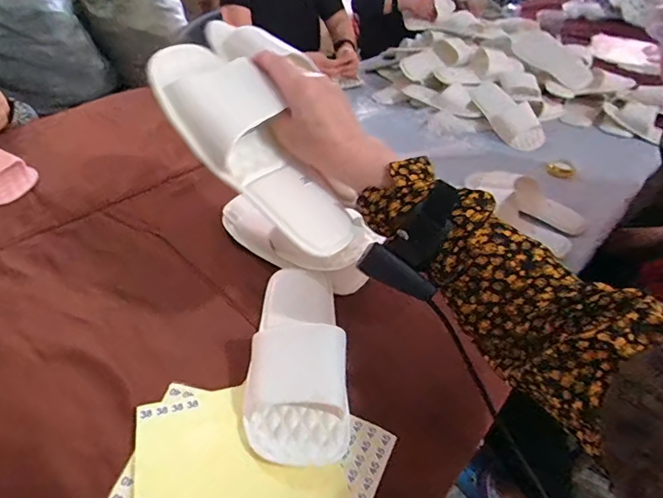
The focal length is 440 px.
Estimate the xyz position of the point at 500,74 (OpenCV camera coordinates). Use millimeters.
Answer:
(489, -508, 1248)

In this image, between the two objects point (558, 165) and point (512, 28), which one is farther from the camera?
point (512, 28)

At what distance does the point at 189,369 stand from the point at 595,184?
0.87 meters

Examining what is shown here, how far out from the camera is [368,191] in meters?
0.36

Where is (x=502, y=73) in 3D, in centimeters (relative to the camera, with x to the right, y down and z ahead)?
(50.2, -51.6, 126.5)

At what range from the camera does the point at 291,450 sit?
1.269 feet

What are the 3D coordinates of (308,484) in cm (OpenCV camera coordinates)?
(-1.9, 20.0, 38.0)

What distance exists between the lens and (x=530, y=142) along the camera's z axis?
3.585 feet

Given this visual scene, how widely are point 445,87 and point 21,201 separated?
106.2 cm

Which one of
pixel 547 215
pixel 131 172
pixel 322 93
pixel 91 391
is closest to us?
pixel 322 93

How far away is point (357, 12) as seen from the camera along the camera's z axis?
7.393ft

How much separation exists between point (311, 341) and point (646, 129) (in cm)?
120.7

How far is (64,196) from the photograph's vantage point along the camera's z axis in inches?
27.43

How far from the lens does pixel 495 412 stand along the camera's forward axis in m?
0.40

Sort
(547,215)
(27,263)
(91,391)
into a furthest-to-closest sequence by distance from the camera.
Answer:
(547,215)
(27,263)
(91,391)

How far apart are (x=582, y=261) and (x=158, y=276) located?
71.3 centimetres

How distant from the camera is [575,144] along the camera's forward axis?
49.75 inches

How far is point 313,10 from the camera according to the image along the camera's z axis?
1.59 meters

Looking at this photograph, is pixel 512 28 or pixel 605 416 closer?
pixel 605 416

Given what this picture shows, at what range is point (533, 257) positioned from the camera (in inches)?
13.66

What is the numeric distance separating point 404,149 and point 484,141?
0.20 meters

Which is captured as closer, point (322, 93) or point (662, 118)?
point (322, 93)

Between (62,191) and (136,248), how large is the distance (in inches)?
8.71
